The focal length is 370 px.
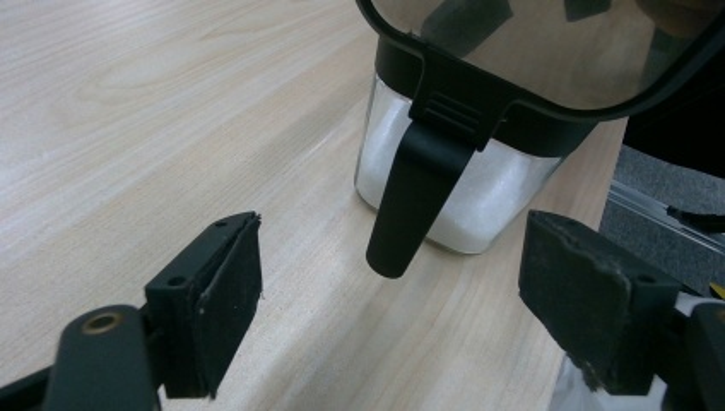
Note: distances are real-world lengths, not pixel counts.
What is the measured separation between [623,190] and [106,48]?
1.27m

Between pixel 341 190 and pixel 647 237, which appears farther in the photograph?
pixel 647 237

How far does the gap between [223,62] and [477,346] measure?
0.21 m

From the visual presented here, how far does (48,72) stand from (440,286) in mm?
231

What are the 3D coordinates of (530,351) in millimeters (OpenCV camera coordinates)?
(66, 57, 145)

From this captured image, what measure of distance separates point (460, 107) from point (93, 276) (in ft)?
0.47

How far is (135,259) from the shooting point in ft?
0.47

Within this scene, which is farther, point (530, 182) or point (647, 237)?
point (647, 237)

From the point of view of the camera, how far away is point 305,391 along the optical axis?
0.411 ft

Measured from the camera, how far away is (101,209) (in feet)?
0.51

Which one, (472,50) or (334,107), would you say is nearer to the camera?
(472,50)

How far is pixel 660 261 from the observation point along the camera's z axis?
984mm

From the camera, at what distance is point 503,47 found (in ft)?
0.26

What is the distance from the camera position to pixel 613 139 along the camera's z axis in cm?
23.8

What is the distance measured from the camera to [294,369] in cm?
12.9

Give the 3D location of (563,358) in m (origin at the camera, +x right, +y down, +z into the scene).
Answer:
(0.079, 0.060, 0.145)

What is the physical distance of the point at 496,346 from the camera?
0.14 metres

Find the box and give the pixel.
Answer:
(453, 190)
